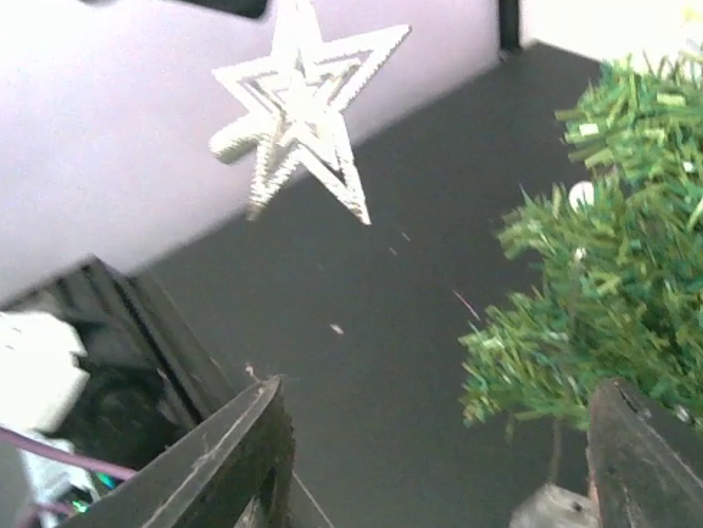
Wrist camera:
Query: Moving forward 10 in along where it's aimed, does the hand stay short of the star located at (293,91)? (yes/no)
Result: no
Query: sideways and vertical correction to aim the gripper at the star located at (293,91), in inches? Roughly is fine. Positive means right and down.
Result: [-2, -1]
